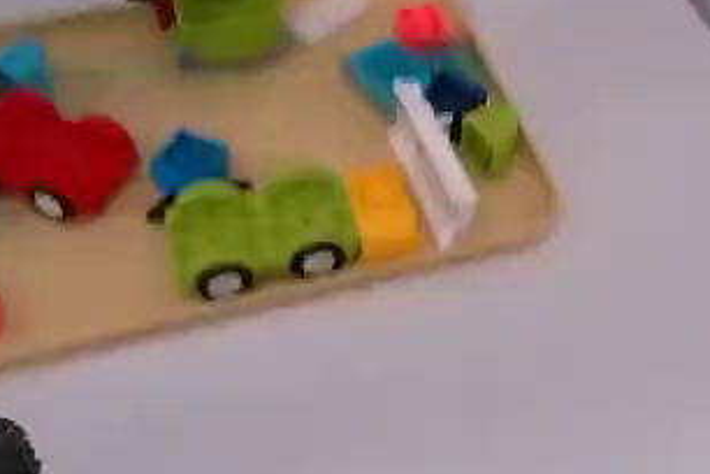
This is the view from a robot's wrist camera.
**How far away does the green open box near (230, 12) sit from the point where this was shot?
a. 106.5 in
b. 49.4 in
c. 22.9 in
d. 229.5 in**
c

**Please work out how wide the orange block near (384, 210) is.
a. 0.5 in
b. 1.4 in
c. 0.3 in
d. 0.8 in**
b

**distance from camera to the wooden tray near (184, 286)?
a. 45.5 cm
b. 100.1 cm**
a

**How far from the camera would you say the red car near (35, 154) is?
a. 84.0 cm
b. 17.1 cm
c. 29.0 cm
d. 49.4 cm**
d

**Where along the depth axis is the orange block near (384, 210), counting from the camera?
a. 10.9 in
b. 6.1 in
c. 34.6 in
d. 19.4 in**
d

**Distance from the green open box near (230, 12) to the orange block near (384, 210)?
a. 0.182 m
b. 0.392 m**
a

